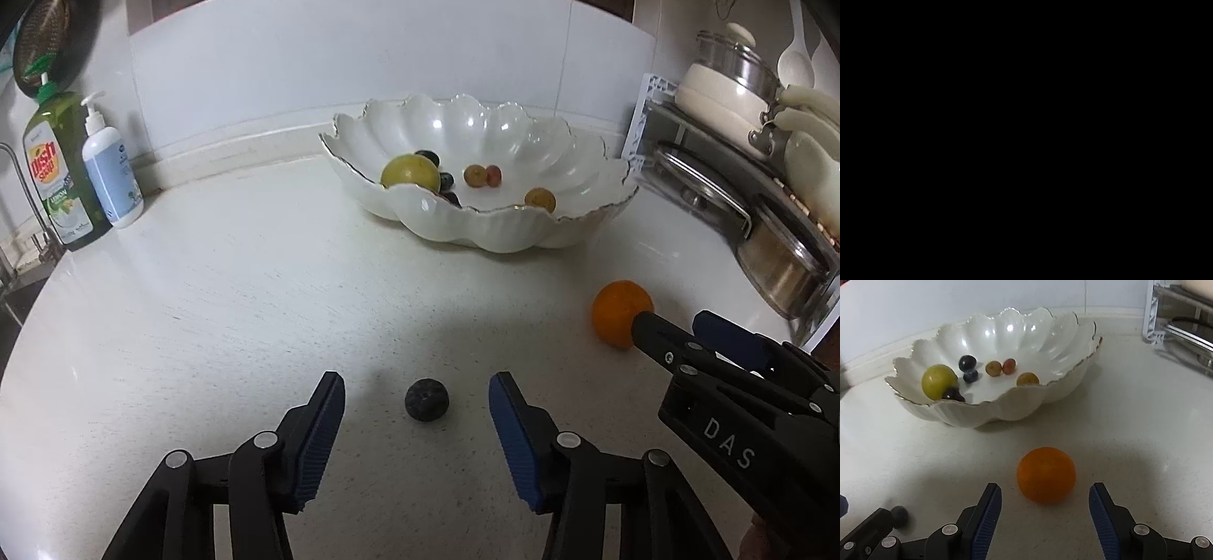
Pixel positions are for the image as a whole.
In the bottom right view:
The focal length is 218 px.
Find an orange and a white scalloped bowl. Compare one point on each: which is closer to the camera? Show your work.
Orange: pixel (1046, 475), depth ≈ 15.2 cm
White scalloped bowl: pixel (1063, 394), depth ≈ 21.8 cm
Depths: 15.2 < 21.8
Answer: orange
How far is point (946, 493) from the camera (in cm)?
17.8
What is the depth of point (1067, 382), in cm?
19.7
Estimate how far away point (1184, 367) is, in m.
0.322
